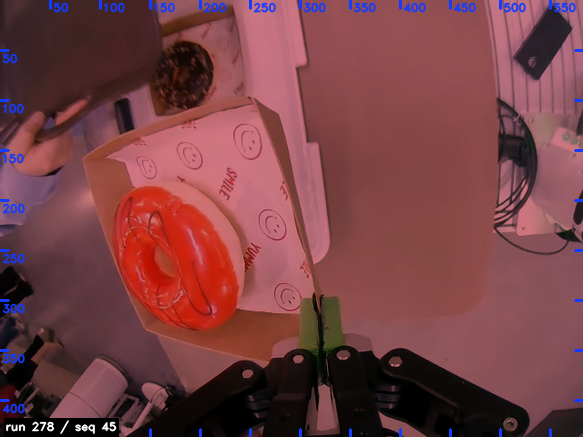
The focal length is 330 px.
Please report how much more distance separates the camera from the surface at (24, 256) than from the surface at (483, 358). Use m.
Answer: 0.80 metres
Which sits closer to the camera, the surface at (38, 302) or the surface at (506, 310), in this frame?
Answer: the surface at (506, 310)
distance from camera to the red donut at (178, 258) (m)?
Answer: 0.16 metres
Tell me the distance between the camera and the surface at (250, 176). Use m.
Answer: 0.16 metres
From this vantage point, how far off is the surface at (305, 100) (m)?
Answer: 0.41 metres
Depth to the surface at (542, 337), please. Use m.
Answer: 1.32 metres
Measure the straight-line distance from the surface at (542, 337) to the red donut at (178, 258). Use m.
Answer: 1.91 metres
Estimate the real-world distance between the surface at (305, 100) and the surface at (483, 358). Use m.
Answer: 1.69 metres
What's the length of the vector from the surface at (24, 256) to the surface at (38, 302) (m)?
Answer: 0.56 metres
